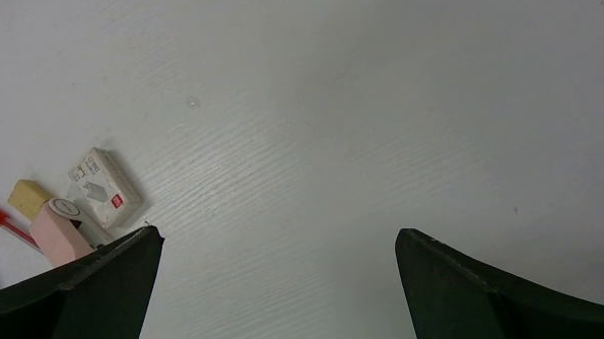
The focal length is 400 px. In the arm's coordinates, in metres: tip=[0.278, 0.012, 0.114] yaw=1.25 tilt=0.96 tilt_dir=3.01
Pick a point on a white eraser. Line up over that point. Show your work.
White eraser: at (113, 200)
Spot straight below the gripper: (323, 226)
Offset right in the picture ≈ -0.149 m
Offset up in the picture ≈ 0.017 m
Picture right, in the arm's axes = (cos(yaw), sin(yaw)) = (cos(1.25), sin(1.25)) = (0.315, 0.949)
Picture up, in the arm's axes = (-sin(yaw), cos(yaw)) = (-0.949, 0.315)
Move = offset right × picture right + offset up × picture up = -0.149 × (0.315, 0.949) + 0.017 × (-0.949, 0.315) = (-0.063, -0.136) m
Goal = tip + move = (0.278, 0.012) + (-0.063, -0.136) = (0.215, -0.124) m
Length of the move = √((-0.063)² + (-0.136)²) = 0.150 m
Lined up already (within 0.02 m)? 0.150 ≥ 0.02, so no
